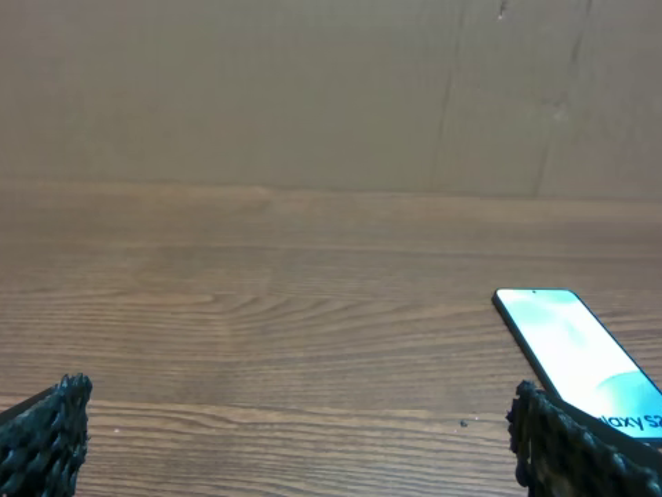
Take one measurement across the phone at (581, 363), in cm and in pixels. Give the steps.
Physical size ≈ 15.6 cm
Edges: (515, 288), (653, 445)
Apparent size = √((653 − 515)² + (445 − 288)²) = 209 px
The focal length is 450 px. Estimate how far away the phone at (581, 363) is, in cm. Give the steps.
Depth = focal length × physical size ÷ apparent size = 450 × 15.6 ÷ 209 = 33.6 cm
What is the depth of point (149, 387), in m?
0.31
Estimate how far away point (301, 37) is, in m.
0.53
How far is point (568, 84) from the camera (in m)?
0.55
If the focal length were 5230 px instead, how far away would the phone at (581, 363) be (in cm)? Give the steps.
Depth = focal length × physical size ÷ apparent size = 5230 × 15.6 ÷ 209 = 390.4 cm
